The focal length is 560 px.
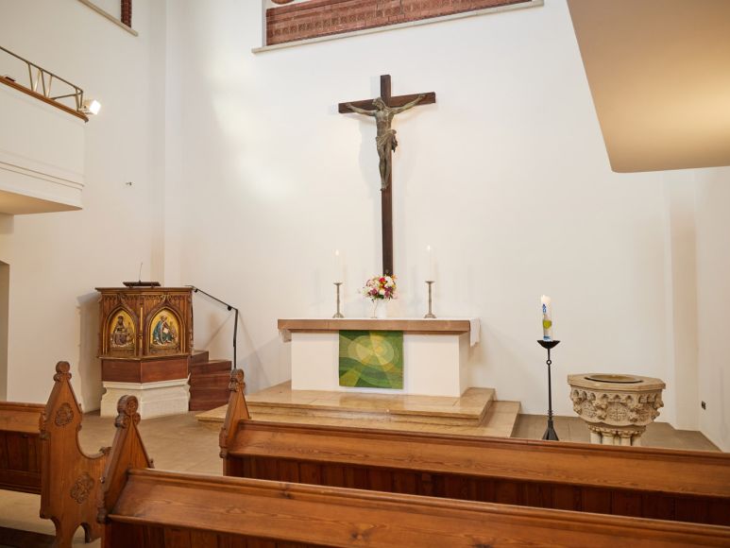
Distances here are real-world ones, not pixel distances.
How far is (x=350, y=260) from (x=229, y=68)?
325 cm

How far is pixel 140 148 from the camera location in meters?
7.39

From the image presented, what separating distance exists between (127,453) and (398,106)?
5.66 m

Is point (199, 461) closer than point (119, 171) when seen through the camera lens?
Yes

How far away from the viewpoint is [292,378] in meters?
6.21

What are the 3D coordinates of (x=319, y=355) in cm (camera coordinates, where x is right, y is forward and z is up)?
(-50, 606, -89)

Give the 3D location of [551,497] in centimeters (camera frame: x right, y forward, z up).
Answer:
(71, 216, -86)

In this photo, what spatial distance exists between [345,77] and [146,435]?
484 cm

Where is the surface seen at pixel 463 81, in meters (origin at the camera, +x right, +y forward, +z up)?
(1.17, 6.71, 2.30)

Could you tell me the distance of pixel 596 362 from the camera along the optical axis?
6073mm

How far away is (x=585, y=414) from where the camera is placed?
3.94m

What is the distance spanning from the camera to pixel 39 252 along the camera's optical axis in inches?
234

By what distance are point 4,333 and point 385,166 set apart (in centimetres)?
450

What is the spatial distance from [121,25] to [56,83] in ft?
4.70

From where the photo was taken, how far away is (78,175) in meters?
5.34

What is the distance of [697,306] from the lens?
218 inches

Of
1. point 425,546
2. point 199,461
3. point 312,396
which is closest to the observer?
point 425,546

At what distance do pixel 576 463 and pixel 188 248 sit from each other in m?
6.52

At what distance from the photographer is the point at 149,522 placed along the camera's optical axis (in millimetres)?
1792

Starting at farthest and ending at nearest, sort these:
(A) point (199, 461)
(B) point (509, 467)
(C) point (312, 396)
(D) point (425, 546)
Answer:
(C) point (312, 396) > (A) point (199, 461) > (B) point (509, 467) > (D) point (425, 546)

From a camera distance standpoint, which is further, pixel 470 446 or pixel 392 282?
pixel 392 282

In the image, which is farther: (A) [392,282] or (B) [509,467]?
(A) [392,282]

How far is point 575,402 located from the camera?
13.2 feet
